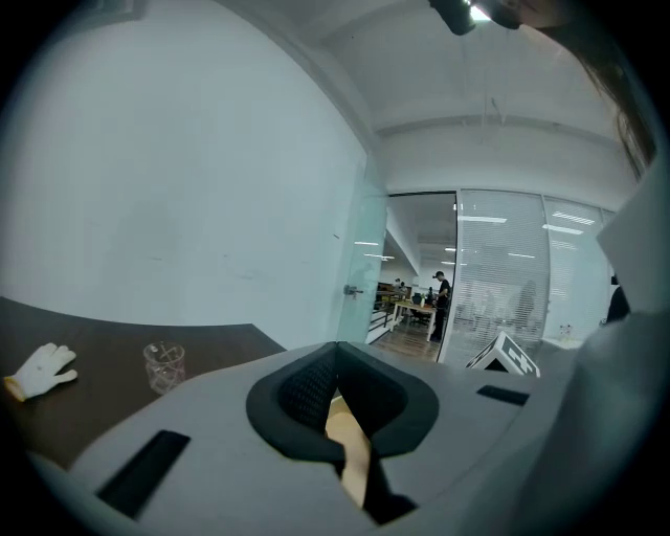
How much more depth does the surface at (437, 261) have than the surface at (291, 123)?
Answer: About 3.67m.
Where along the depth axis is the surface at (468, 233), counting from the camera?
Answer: Around 1.66m.
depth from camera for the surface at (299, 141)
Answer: About 0.90m from the camera.
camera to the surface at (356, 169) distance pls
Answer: I'd say 1.58m.
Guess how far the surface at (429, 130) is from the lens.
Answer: Somewhere near 2.09m.
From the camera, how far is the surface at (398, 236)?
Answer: Close to 3.94m.
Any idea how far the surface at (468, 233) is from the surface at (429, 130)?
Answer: 2.09m or so.
